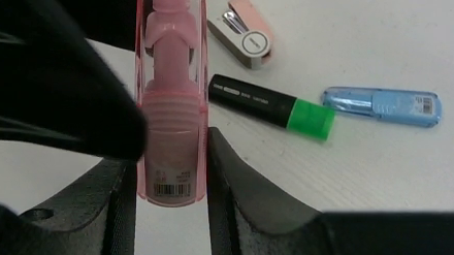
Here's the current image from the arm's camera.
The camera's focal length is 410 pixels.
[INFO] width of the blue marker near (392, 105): 2.4 centimeters.
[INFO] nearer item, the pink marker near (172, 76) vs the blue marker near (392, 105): The pink marker.
